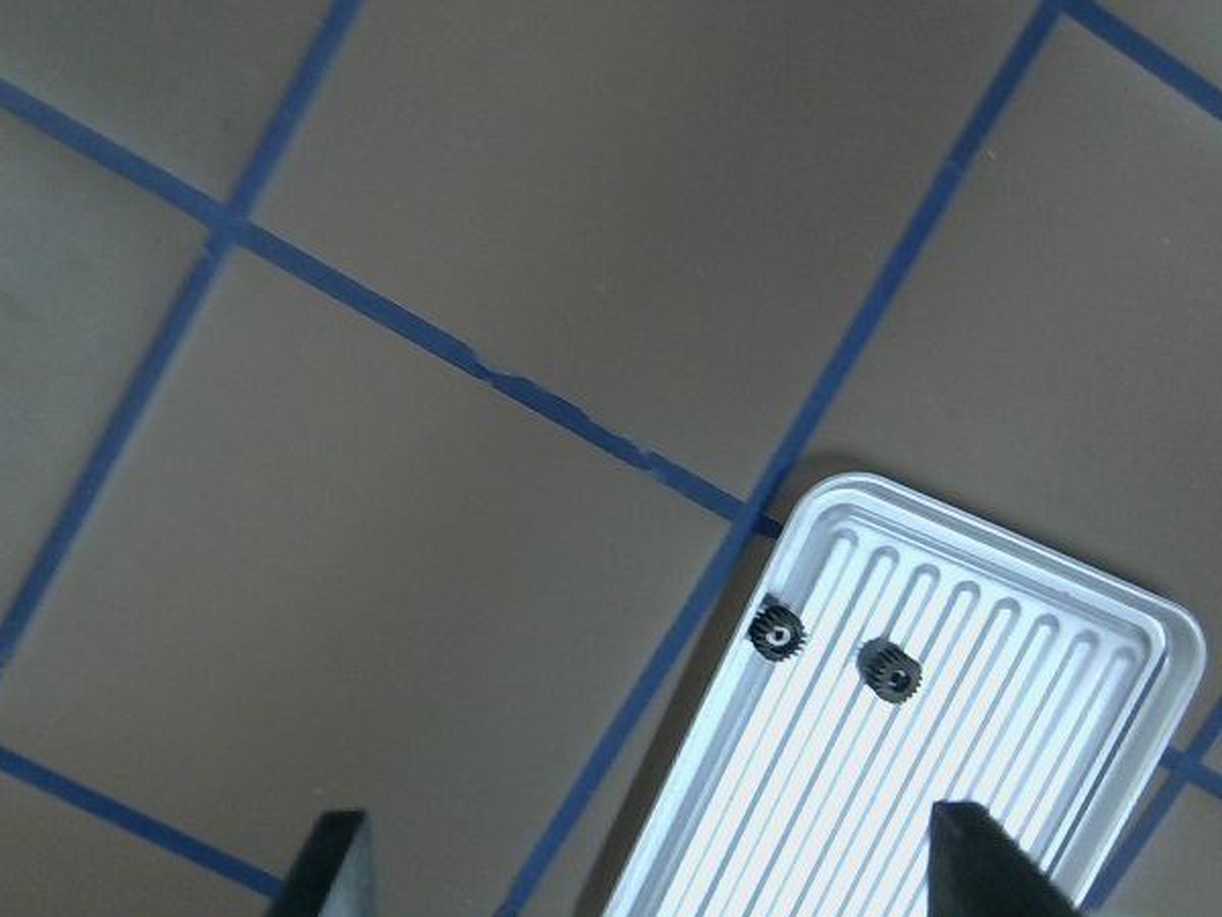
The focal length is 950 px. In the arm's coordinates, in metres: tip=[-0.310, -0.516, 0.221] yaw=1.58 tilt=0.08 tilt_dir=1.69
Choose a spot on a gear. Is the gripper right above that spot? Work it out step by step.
Gear: at (776, 632)
Going straight down, the gripper lands at: (560, 571)
Gap right in the image ≈ 0.091 m
Gap up in the image ≈ -0.028 m
Image right, in the arm's axes = (cos(yaw), sin(yaw)) = (cos(1.58), sin(1.58)) = (-0.009, 1.000)
Image up, in the arm's axes = (-sin(yaw), cos(yaw)) = (-1.000, -0.009)
Move = gap right × image right + gap up × image up = 0.091 × (-0.009, 1.000) + (-0.028) × (-1.000, -0.009) = (0.027, 0.091) m
Goal = tip + move = (-0.310, -0.516) + (0.027, 0.091) = (-0.283, -0.425) m
Length of the move = √(0.027² + 0.091²) = 0.095 m
Lined up (within 0.02 m)? 0.095 ≥ 0.02, so no
